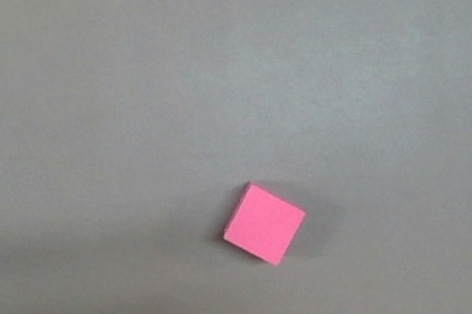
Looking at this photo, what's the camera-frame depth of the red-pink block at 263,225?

58.3 centimeters

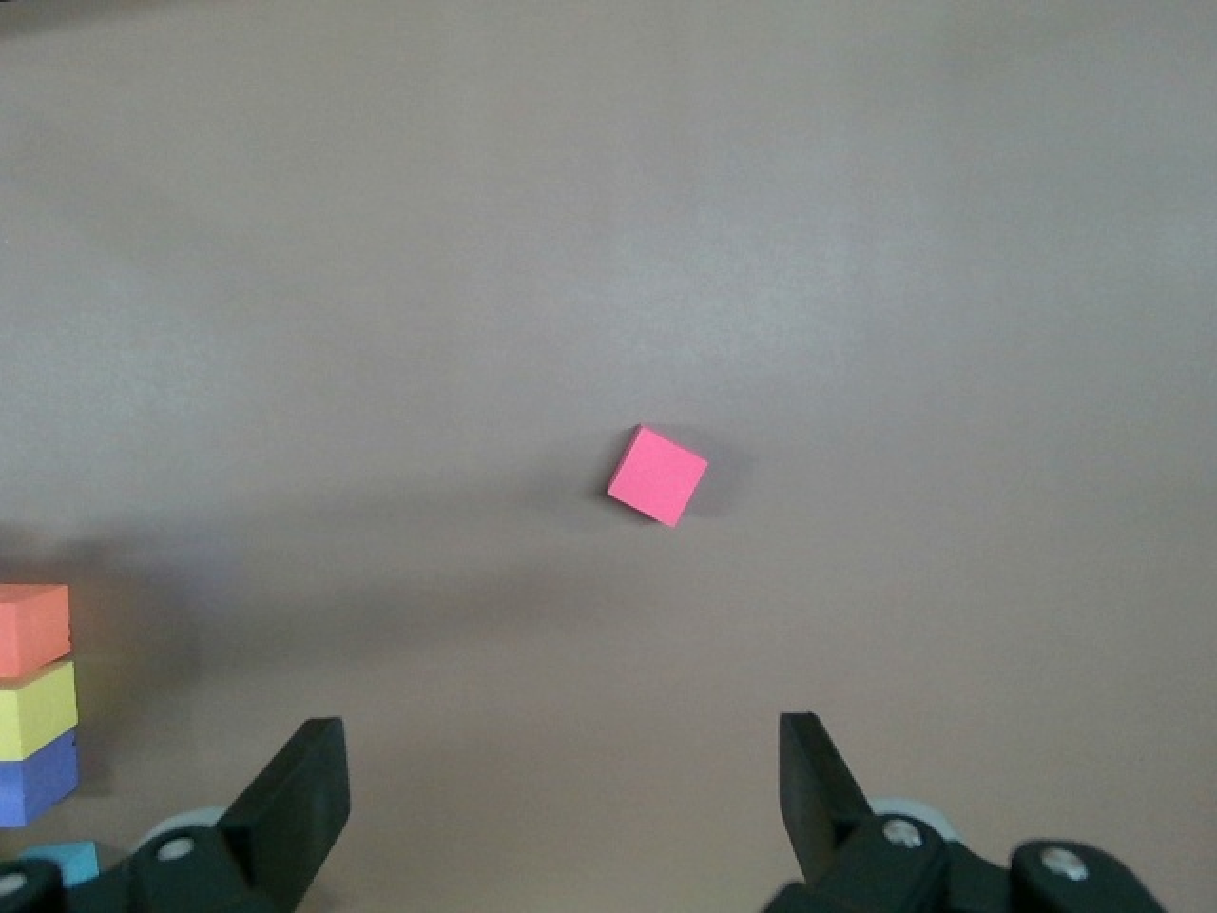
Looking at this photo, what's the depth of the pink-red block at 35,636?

61.0 centimeters

